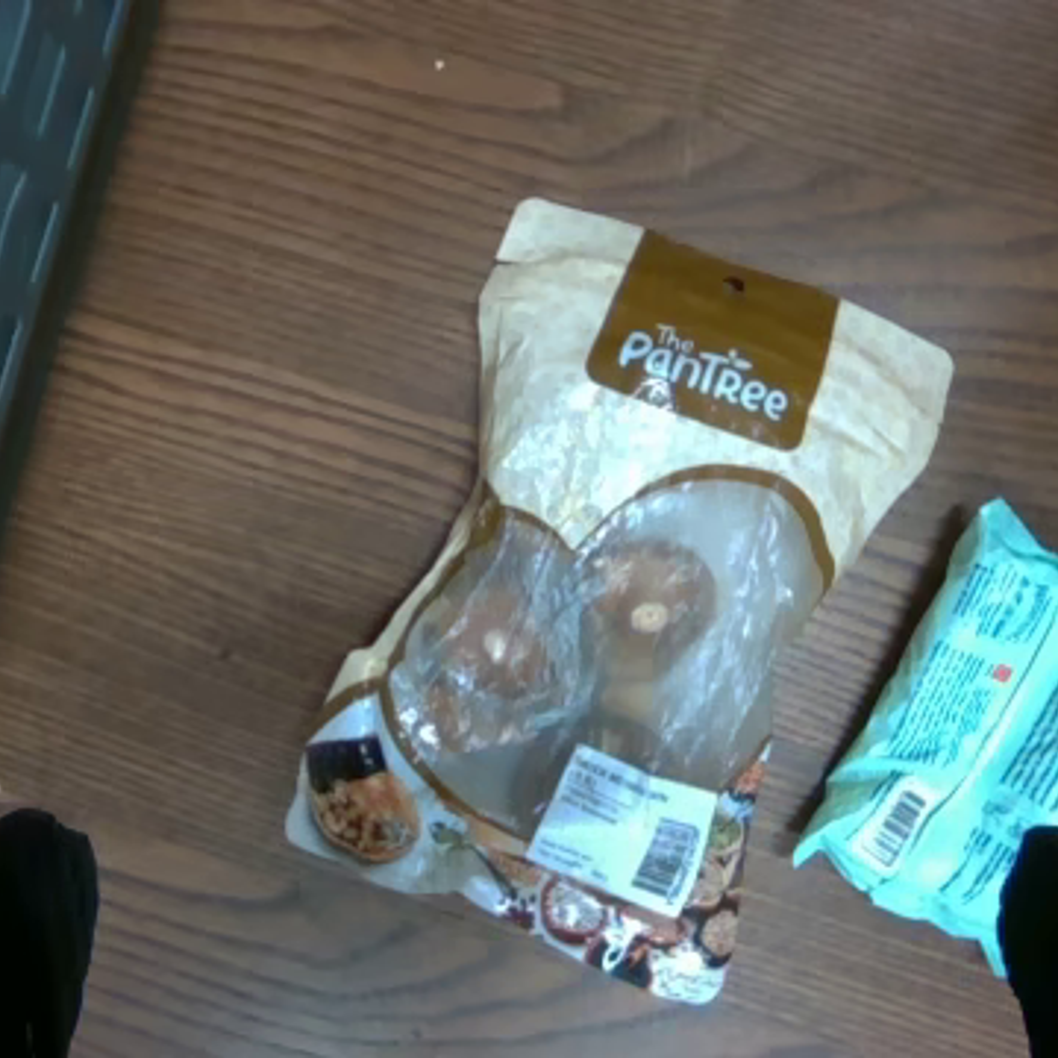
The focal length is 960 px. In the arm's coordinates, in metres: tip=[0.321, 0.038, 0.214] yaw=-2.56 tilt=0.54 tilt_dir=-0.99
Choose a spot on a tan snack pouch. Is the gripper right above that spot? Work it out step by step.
Tan snack pouch: at (530, 765)
Spot straight below the gripper: (535, 697)
Gap right in the picture ≈ -0.001 m
Gap up in the picture ≈ -0.020 m
Picture right, in the arm's axes = (cos(yaw), sin(yaw)) = (cos(-2.56), sin(-2.56)) = (-0.836, -0.549)
Picture up, in the arm's axes = (-sin(yaw), cos(yaw)) = (0.549, -0.836)
Move = gap right × picture right + gap up × picture up = -0.001 × (-0.836, -0.549) + (-0.020) × (0.549, -0.836) = (-0.010, 0.017) m
New position = tip + move = (0.321, 0.038) + (-0.010, 0.017) = (0.311, 0.055) m
Distance to move = √((-0.010)² + 0.017²) = 0.01972 m
Lined up (within 0.02 m)? 0.01972 < 0.02, so yes
